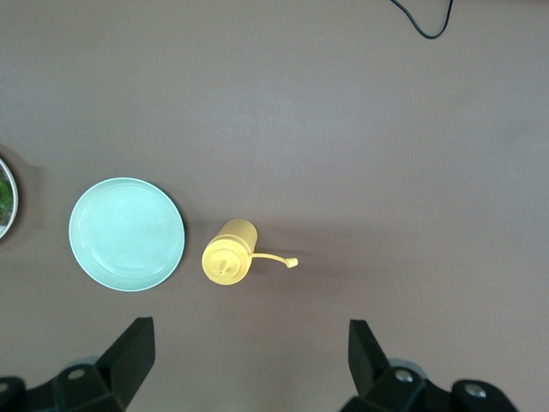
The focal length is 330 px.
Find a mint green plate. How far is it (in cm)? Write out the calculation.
Position in the image: (126, 232)
Edge pixels: (69, 234), (184, 234)
Apparent size = 184 − 69 = 115 px
Real size ≈ 19.5 cm
Depth = focal length × real size / apparent size = 330 × 19.5 / 115 = 56.0 cm
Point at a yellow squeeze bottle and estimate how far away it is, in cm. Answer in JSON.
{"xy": [227, 255], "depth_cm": 41.7}
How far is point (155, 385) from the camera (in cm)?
62.4
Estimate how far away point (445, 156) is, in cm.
57.0
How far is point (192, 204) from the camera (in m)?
0.58
